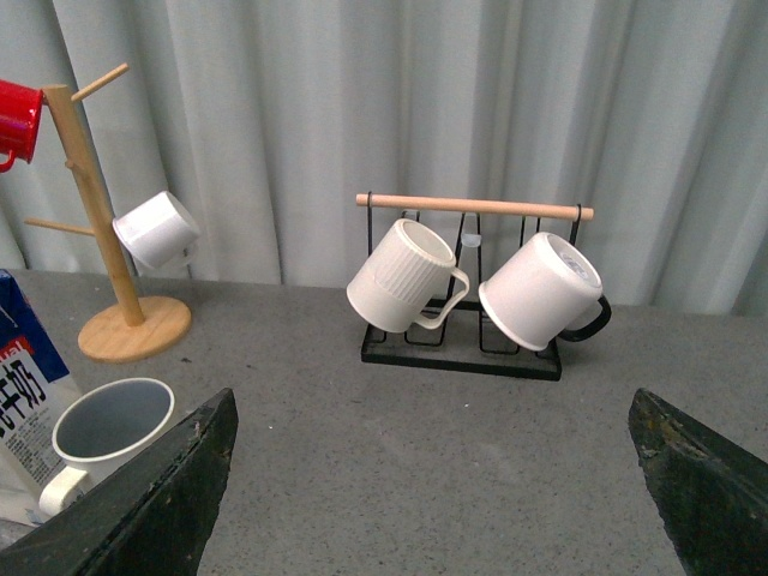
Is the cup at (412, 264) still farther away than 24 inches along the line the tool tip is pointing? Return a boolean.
False

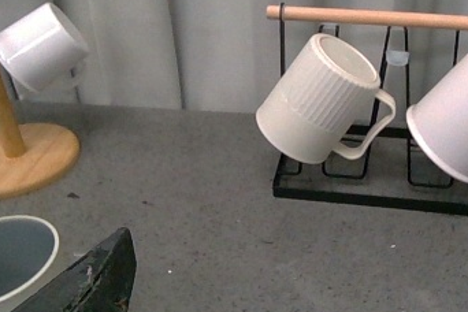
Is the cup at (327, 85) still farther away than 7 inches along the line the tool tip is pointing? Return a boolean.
True

